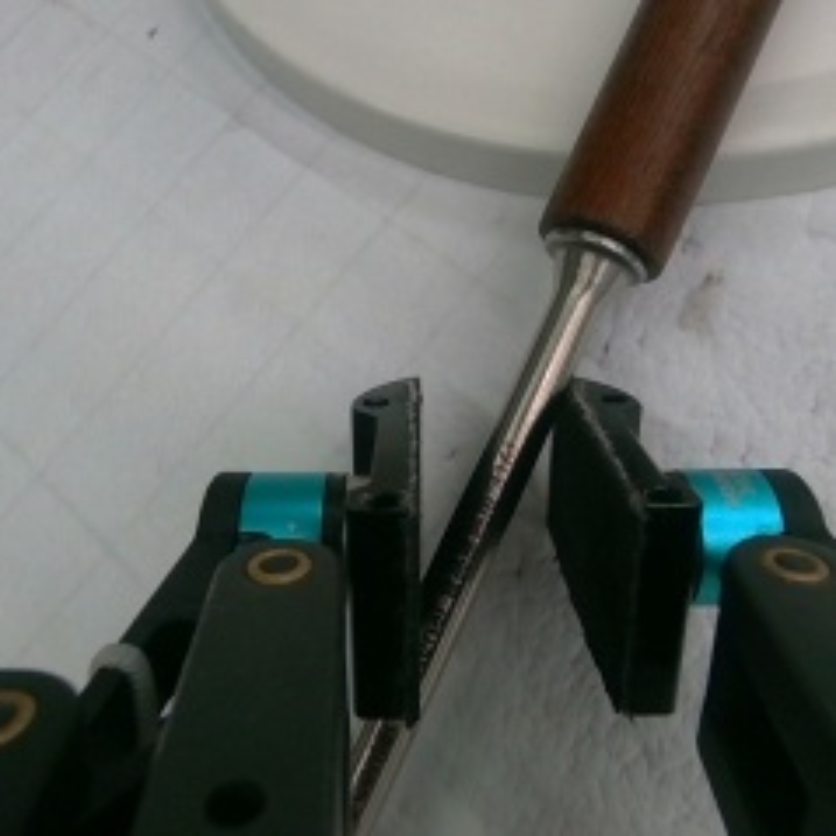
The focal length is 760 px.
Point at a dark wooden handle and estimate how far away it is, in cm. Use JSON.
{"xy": [627, 187], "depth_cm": 8.4}
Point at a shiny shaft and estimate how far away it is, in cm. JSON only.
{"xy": [596, 264], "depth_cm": 8.7}
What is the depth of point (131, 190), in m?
0.14
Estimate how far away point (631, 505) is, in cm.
7.0
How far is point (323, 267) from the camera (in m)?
0.13
